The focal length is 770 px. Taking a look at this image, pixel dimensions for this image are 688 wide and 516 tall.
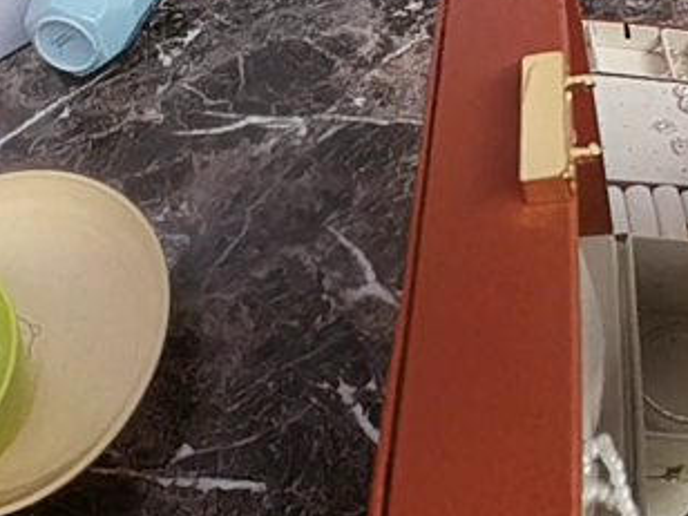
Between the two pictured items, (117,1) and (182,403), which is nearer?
(182,403)

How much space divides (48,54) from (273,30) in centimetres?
15.6

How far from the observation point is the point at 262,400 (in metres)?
0.35

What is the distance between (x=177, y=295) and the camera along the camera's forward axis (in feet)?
1.26

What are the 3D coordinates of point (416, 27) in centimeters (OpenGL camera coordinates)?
(4.8, 15.7, -50.6)

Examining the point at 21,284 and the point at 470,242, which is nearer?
the point at 470,242

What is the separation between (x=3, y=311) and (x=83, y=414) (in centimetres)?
5.9

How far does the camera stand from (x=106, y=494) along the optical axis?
32.2 cm

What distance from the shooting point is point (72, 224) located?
396mm

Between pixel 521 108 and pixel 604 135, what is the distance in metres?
0.30

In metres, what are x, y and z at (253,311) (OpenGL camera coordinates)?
(-0.045, -0.026, -0.376)

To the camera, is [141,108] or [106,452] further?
[141,108]

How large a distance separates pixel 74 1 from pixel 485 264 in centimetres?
41.3

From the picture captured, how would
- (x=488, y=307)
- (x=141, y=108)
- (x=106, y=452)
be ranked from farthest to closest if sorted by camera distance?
1. (x=141, y=108)
2. (x=106, y=452)
3. (x=488, y=307)

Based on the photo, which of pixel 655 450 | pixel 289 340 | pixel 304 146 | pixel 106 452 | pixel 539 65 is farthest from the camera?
pixel 304 146

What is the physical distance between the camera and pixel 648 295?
34.0 cm

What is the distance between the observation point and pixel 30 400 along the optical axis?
0.33m

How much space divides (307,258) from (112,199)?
0.351 ft

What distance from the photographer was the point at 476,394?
103 mm

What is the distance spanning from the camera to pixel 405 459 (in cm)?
10.0

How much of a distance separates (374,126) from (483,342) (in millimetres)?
353

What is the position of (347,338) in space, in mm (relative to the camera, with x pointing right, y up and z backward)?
(1, -38, -364)

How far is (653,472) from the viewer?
0.30m
